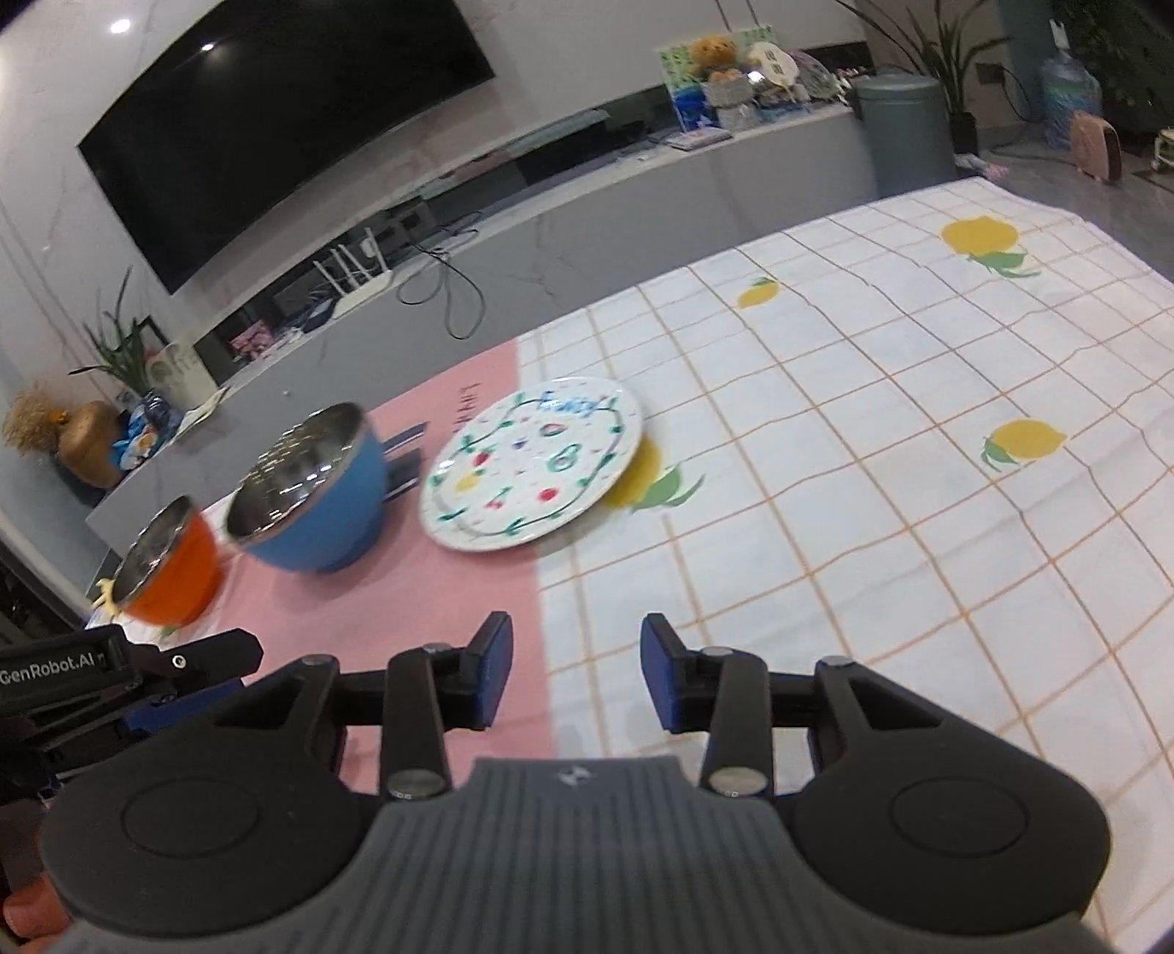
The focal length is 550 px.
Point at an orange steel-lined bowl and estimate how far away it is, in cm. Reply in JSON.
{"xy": [169, 577], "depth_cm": 37.6}
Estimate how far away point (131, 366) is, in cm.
134.5
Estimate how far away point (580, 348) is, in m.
0.449
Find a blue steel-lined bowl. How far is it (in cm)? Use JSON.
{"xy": [307, 508], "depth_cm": 31.8}
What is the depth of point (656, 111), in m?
1.280
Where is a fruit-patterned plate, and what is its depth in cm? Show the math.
Location: (540, 455)
Edges: (425, 530), (634, 397)
Apparent size = sqrt((634 - 425)^2 + (530 - 397)^2) = 248 px
True size: about 16.1 cm
Depth = focal length * true size / apparent size = 550 * 16.1 / 248 = 35.7 cm
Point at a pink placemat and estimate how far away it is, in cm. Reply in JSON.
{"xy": [409, 594], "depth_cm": 33.0}
